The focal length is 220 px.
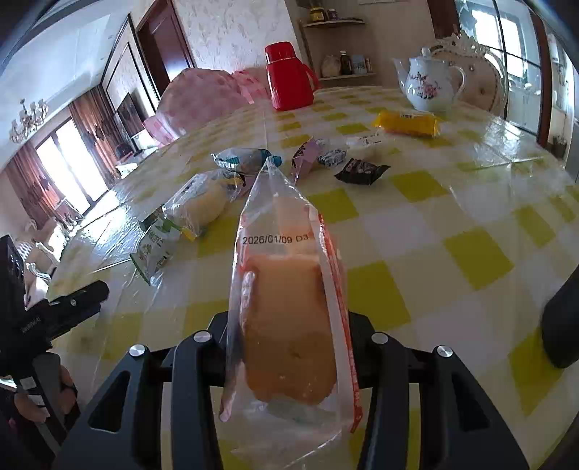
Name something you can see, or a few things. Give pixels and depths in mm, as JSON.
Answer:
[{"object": "blue-white packet", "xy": [242, 161], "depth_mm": 274}, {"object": "yellow packet", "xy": [406, 122], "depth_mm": 293}, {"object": "white flowered teapot", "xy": [430, 84], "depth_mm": 332}, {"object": "purple packet", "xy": [306, 159], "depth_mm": 266}, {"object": "bun", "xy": [203, 202], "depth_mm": 232}, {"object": "black packet", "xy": [362, 171], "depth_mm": 221}]

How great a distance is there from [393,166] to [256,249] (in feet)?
0.80

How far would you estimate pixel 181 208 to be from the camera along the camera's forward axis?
9.14 inches

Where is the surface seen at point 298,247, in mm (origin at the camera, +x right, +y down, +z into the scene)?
(3, 3, 87)

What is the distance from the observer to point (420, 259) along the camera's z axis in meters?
0.15

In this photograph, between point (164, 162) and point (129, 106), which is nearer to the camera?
point (164, 162)

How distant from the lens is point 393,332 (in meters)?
0.12

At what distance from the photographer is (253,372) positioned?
64mm

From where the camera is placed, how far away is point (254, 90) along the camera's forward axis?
1201mm

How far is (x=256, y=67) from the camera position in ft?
3.65

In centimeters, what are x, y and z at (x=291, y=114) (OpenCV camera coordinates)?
(0.3, -36.0, 56.5)

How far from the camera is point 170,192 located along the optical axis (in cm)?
37.5

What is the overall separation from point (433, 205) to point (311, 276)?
18.3 centimetres

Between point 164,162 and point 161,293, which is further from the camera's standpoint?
point 164,162

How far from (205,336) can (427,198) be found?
9.10 inches

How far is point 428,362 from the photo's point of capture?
65 millimetres

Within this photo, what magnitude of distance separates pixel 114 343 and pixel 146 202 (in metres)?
0.31

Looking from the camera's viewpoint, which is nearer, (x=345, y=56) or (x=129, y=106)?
(x=345, y=56)
